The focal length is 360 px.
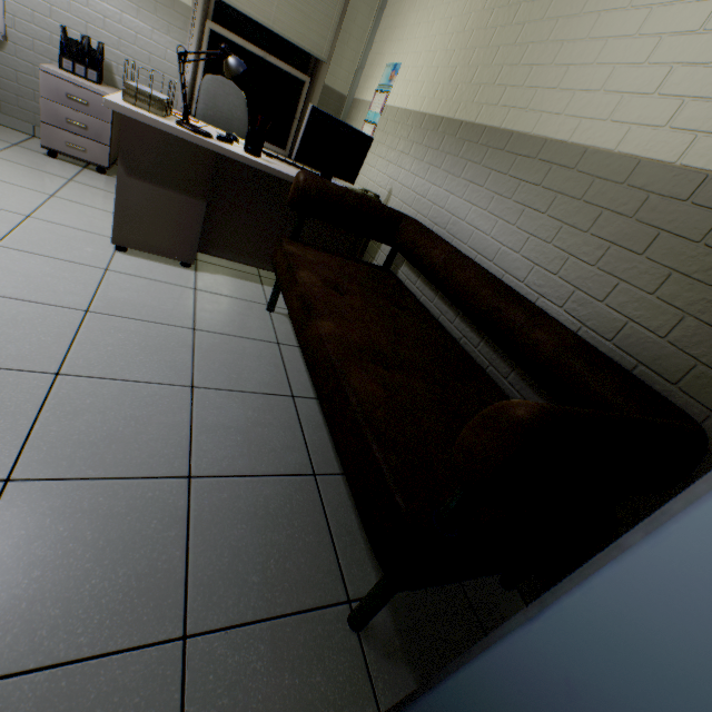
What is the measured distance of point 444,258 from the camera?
2027mm

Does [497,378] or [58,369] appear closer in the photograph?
[58,369]

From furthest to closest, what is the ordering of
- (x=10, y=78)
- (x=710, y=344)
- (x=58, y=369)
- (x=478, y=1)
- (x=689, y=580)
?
(x=10, y=78), (x=478, y=1), (x=58, y=369), (x=710, y=344), (x=689, y=580)

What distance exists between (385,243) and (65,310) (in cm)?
190

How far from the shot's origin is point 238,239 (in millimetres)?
2611

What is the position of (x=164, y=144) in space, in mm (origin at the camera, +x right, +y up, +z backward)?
(-1138, 1257, -2111)

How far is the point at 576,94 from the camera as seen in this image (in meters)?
1.62

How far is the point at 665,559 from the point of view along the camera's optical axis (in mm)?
450

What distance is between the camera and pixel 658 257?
1.26 metres

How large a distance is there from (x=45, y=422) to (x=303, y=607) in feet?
3.58

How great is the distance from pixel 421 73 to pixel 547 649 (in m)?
3.49

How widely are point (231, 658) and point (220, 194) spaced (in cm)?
246

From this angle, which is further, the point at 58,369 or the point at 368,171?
the point at 368,171

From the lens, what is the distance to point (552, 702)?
0.54 metres

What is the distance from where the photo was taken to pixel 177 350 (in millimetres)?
1838

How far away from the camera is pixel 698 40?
1249 mm

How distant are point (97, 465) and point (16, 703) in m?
0.61

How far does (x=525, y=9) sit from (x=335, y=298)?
6.31 ft

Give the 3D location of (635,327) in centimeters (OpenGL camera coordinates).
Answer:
(101, 10, -128)

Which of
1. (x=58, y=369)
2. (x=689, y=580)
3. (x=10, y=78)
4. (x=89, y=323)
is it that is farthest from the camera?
(x=10, y=78)

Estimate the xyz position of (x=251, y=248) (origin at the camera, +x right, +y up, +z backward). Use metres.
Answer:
(-0.78, 0.81, -2.68)

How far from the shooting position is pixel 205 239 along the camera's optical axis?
2.54 m

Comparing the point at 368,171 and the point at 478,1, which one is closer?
the point at 478,1
